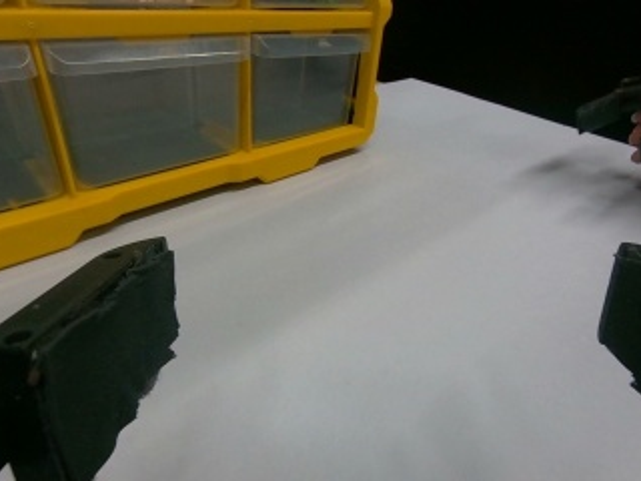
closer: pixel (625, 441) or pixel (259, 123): pixel (625, 441)
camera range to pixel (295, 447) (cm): 17
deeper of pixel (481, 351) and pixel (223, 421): pixel (481, 351)
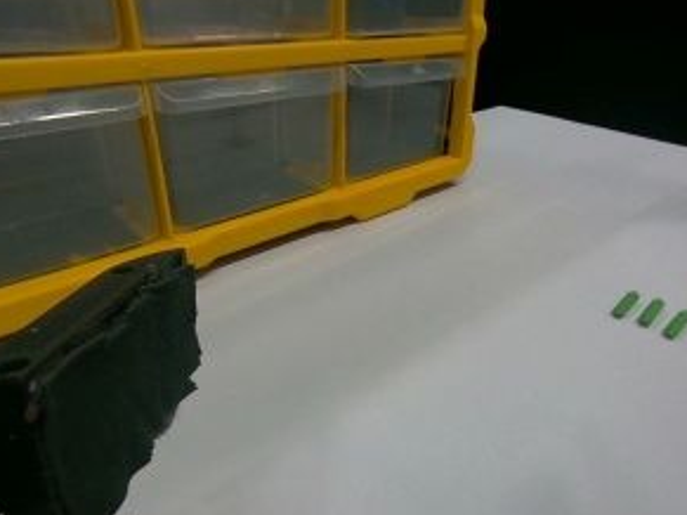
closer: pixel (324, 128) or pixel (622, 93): pixel (324, 128)
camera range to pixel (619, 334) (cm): 25
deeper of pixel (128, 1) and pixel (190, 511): pixel (128, 1)
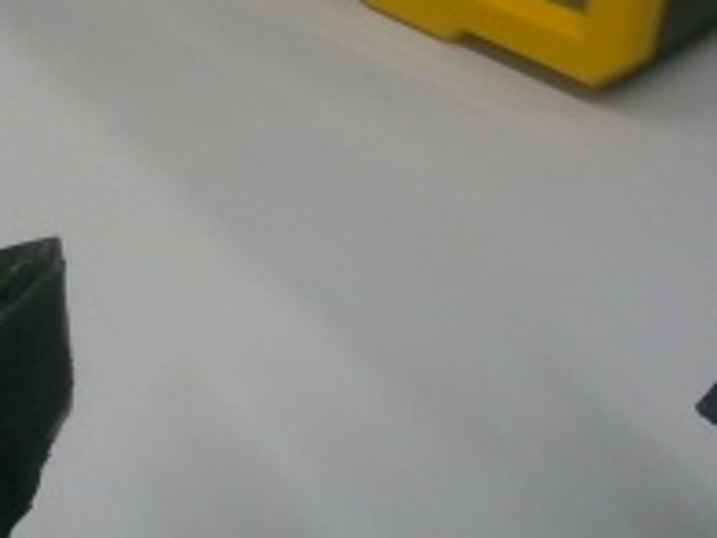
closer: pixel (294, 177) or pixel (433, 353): pixel (433, 353)
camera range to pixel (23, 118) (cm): 29
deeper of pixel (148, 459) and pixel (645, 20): pixel (645, 20)
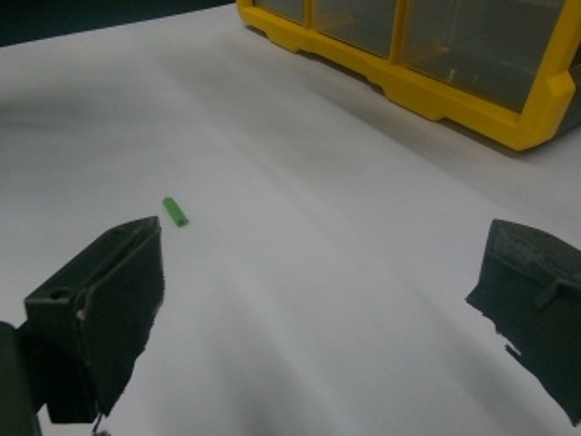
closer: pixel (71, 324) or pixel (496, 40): pixel (71, 324)
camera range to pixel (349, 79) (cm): 37
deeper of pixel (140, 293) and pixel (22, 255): pixel (22, 255)
